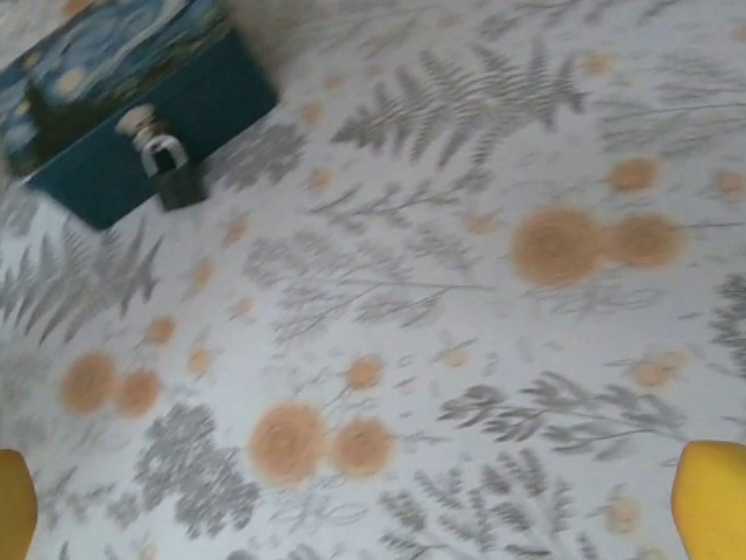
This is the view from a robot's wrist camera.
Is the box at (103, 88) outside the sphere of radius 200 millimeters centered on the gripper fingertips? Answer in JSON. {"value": true}
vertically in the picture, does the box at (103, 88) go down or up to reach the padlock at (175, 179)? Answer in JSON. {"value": "down"}
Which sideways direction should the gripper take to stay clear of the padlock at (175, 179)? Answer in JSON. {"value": "right"}
